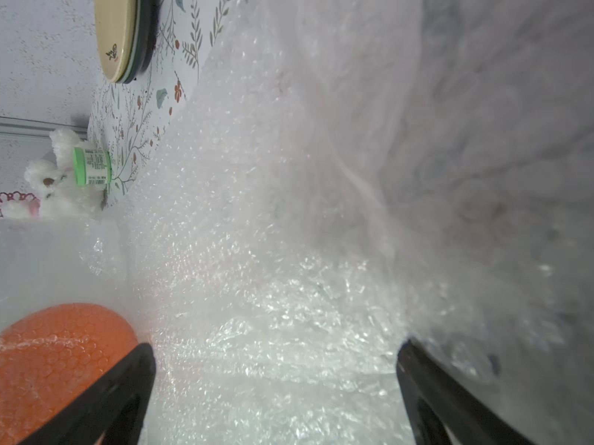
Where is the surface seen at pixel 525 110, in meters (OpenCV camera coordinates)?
(0.062, -0.029, 0.073)

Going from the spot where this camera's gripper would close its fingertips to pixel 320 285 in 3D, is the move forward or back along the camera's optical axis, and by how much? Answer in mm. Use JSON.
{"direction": "forward", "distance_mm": 32}

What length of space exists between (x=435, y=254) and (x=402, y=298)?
0.021 m

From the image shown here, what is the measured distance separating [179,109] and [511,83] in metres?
0.234

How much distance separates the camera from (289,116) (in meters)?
0.130

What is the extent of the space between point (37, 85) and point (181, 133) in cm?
58.9

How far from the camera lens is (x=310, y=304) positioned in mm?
133

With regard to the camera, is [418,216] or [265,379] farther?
[265,379]

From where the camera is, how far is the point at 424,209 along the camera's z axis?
0.302 ft

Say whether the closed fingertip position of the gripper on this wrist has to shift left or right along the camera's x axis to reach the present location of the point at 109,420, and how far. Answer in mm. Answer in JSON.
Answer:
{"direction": "left", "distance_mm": 47}

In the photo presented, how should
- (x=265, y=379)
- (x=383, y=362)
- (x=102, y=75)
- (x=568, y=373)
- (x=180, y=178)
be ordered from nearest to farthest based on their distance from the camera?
1. (x=568, y=373)
2. (x=383, y=362)
3. (x=265, y=379)
4. (x=180, y=178)
5. (x=102, y=75)

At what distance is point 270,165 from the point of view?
0.143 meters

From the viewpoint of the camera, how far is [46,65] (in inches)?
18.10

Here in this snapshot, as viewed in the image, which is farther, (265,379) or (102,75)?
(102,75)

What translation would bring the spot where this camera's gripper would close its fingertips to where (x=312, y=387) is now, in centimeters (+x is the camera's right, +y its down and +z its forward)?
(1.5, 3.4, 4.2)

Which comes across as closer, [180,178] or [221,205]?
[221,205]

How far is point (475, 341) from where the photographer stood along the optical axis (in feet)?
0.282

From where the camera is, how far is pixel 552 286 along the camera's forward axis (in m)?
0.073

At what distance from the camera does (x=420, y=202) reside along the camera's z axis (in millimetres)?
93

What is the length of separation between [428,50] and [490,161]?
0.040 metres

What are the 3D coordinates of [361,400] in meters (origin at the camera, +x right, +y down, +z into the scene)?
(0.029, 0.076, 0.117)

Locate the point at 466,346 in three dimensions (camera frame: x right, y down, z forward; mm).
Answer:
(55, 38, 88)

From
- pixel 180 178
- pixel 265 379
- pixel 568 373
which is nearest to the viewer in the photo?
pixel 568 373

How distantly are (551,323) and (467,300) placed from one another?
0.018 meters

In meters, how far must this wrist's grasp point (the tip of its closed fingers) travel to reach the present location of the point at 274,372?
0.075

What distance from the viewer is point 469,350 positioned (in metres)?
0.087

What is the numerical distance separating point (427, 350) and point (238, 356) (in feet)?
0.445
